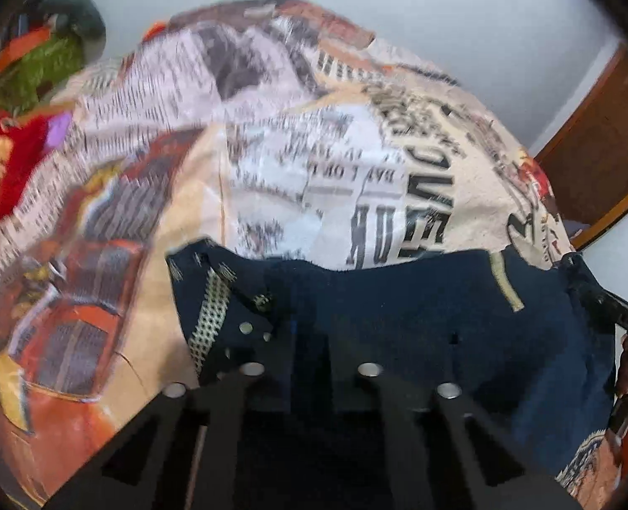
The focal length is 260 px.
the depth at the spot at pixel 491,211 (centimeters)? About 19.3 centimeters.
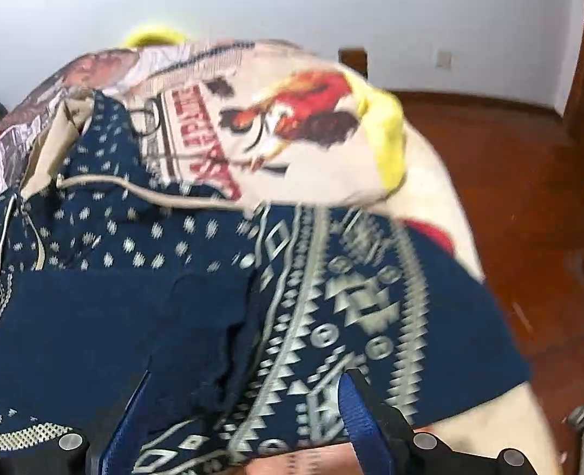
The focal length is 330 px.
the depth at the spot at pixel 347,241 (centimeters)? About 20.8 centimeters.
